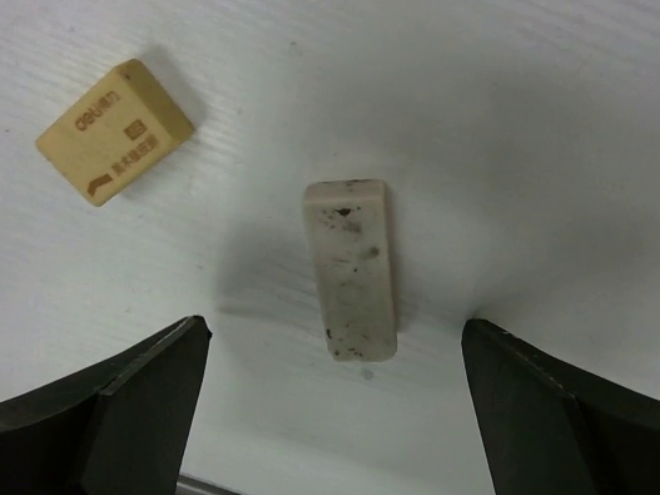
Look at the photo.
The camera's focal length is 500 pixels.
> How far away from the viewer does the point at (73,192) sit? Reply in plain English.
The camera is 140 millimeters from the point at (73,192).
> What distance is the point at (432,55) from the camera at? Reply in plain English.
Maybe 109 millimeters.
> Which one is farther, camera-wise: the point at (643,1) or the point at (177,302)? Reply in plain English.
The point at (177,302) is further away.
> From where this photo was taken, how far away is the point at (75,49)? Reply in plain English.
Roughly 119 millimeters from the viewpoint.
> Give me the range from the camera to the point at (93,75). Reply in plain English.
Maybe 122 millimeters.
> Tell me how far into the scene the point at (386,98) sits, measured from the camera. Reply in plain English.
It's about 115 millimeters away.
